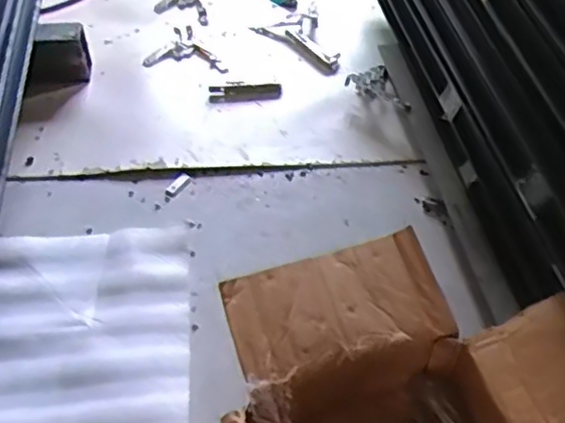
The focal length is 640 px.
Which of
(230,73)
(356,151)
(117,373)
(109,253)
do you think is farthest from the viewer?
(230,73)

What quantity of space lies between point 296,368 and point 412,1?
0.68m

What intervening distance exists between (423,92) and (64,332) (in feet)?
2.33

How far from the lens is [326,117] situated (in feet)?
4.02

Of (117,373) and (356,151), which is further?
(356,151)

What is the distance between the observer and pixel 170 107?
122.5 centimetres

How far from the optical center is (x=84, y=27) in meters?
1.26

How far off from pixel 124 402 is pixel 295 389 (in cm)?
25.4

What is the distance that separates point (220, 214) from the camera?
108.1 cm

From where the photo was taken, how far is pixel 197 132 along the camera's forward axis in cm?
119.5

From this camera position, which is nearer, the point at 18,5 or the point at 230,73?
the point at 18,5

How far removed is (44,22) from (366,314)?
2.776 feet

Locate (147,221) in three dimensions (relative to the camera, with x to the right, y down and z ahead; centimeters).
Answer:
(-22.0, 1.6, 106.5)

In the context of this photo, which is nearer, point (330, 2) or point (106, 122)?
point (106, 122)

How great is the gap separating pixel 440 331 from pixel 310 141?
516 mm

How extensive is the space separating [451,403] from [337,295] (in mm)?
208

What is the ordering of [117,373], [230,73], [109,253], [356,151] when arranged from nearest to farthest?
[117,373] → [109,253] → [356,151] → [230,73]

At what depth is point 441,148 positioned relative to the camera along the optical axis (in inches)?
43.20

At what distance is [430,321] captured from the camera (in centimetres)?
77.8

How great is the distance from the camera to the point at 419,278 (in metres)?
0.81

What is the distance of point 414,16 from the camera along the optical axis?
1.10 meters

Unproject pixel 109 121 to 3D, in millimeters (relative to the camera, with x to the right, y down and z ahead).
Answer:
(-317, -166, 1194)

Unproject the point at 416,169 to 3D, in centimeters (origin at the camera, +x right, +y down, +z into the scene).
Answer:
(24.2, -7.6, 114.0)
